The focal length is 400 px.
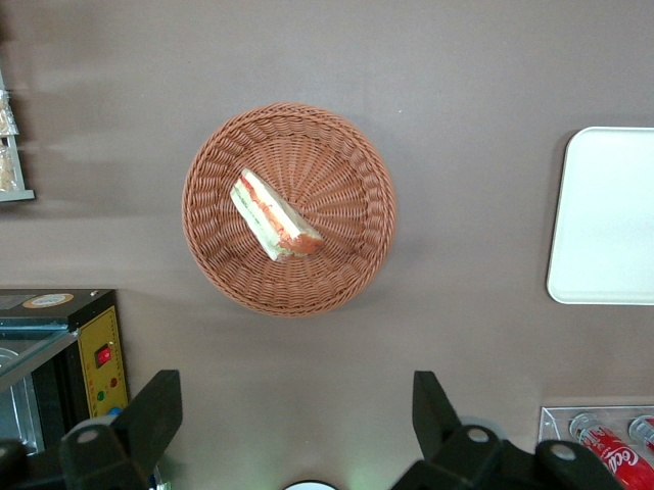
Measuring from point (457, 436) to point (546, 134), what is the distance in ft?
1.915

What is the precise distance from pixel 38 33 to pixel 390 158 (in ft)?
1.710

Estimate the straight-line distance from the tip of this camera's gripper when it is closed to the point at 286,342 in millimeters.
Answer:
495

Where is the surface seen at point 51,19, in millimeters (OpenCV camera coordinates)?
(-382, -317, 544)

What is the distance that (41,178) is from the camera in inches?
23.30

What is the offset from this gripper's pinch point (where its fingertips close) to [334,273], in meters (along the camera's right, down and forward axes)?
(0.019, -0.018, 0.433)

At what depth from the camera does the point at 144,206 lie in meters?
0.599

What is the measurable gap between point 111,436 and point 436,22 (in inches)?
23.67

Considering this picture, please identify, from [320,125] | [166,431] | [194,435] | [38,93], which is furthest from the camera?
[194,435]

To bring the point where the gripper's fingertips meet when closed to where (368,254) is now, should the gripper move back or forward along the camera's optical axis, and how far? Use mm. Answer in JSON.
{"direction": "forward", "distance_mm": 409}

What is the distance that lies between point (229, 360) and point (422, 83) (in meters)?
0.522

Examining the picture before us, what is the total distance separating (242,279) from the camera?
0.596 meters

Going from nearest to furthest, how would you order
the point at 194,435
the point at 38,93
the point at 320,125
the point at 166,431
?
1. the point at 166,431
2. the point at 320,125
3. the point at 38,93
4. the point at 194,435

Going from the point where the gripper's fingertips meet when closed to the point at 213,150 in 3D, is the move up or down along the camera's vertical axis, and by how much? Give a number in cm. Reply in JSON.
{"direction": "up", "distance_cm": 18.7}

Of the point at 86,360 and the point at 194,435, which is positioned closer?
the point at 86,360

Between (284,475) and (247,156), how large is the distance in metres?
0.553

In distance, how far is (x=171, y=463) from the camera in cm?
69.9

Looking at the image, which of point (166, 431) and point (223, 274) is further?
point (223, 274)

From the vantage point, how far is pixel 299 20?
0.541 meters

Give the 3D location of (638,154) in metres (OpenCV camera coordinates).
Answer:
(0.447, -0.139, 0.571)

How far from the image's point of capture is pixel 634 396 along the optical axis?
661mm

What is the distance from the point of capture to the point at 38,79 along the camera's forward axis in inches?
22.08

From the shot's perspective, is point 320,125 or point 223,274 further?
point 223,274

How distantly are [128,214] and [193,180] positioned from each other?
144 mm

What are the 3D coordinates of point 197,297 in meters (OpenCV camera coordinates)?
(-0.210, 0.075, 0.631)

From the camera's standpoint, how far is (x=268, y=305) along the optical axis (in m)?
0.582

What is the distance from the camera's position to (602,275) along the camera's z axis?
0.612m
